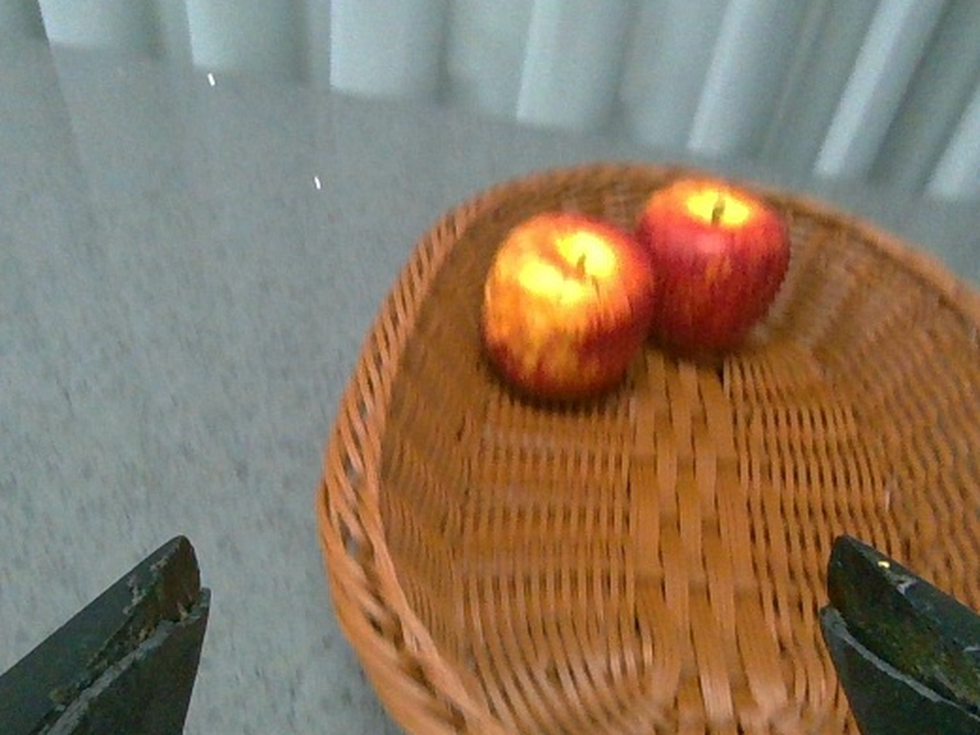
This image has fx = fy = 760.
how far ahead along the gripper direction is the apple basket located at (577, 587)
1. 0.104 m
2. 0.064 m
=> 1
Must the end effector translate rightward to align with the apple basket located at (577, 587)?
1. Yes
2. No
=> 1
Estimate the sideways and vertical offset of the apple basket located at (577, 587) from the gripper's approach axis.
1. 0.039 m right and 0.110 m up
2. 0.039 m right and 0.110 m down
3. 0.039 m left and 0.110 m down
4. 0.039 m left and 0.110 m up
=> 2
